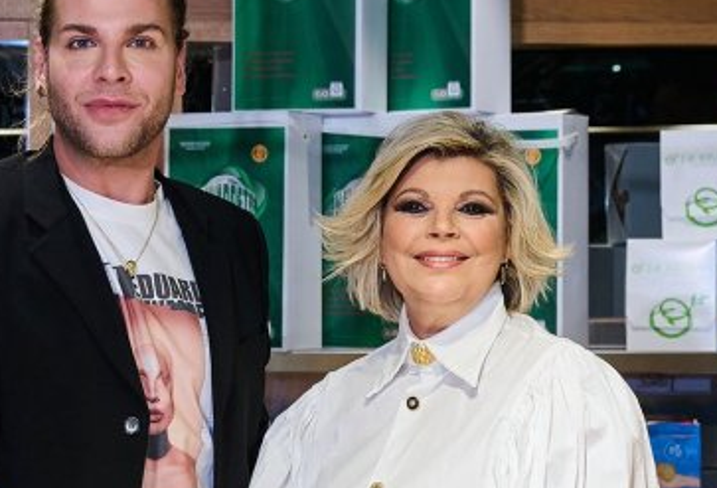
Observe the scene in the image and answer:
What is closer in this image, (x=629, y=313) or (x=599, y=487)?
(x=599, y=487)

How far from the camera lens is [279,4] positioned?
12.2ft

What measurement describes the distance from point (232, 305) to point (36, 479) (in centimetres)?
37

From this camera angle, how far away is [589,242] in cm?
426

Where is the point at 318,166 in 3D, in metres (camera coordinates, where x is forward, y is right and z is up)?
(3.69, -0.08, 0.16)

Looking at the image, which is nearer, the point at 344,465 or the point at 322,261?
the point at 344,465

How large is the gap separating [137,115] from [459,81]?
62.0 inches

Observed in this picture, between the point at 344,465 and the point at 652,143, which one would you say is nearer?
the point at 344,465

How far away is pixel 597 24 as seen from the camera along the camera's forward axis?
421cm

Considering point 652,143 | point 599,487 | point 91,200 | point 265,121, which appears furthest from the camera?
point 652,143

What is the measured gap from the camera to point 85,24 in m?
2.27

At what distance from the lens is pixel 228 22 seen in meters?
4.16

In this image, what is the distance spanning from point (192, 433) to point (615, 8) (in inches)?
86.7

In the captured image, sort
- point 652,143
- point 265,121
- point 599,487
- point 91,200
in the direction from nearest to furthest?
point 599,487, point 91,200, point 265,121, point 652,143

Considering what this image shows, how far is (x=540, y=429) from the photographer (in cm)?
204

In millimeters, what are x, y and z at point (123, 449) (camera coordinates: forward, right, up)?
(2240, -297, -259)

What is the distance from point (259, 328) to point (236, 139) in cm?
118

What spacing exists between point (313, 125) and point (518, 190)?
4.74ft

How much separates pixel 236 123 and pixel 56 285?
1398 mm

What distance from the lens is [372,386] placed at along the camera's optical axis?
2.27 meters

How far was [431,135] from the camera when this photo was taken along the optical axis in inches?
88.1

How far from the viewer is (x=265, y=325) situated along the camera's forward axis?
8.39 ft

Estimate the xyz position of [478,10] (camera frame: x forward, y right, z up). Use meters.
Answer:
(3.75, 0.25, 0.49)
